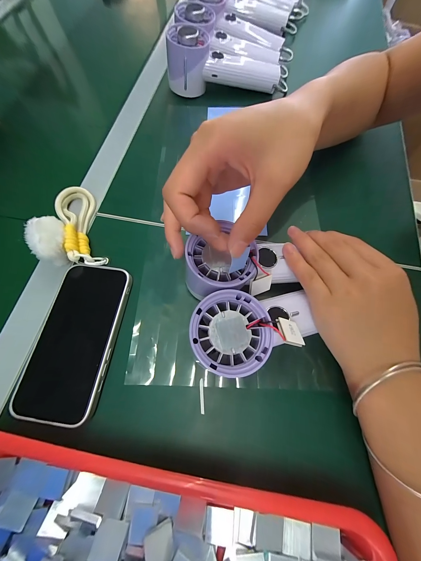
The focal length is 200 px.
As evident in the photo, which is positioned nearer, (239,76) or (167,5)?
(239,76)

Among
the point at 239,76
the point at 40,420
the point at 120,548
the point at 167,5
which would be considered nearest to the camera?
the point at 120,548

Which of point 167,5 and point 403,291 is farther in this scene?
point 167,5

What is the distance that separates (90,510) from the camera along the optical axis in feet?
0.492

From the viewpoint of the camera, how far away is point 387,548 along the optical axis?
134 millimetres

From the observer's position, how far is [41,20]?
56.42 inches

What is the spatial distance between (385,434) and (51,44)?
2813mm

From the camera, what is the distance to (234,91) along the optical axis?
1.102 feet

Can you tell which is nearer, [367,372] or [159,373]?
[367,372]

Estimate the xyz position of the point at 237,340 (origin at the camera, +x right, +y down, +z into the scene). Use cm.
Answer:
(2.1, 4.7, 15.8)

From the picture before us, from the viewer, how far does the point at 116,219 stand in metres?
0.264

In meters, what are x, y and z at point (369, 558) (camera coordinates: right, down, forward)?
(0.110, 0.192, 0.140)

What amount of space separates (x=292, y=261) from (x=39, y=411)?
267 millimetres

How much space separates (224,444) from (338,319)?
0.496 feet

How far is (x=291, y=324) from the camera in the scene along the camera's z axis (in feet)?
0.550

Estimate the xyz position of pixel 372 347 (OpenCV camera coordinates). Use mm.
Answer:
(130, 54, 162)

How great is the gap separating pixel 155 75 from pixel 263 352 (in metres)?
0.488

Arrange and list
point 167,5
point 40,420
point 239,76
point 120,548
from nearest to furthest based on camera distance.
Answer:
point 120,548
point 40,420
point 239,76
point 167,5

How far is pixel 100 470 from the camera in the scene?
0.155m

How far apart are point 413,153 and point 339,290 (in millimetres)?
883

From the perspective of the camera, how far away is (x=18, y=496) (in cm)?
16.4

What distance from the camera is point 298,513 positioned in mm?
146

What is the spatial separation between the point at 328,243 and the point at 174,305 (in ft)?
0.548
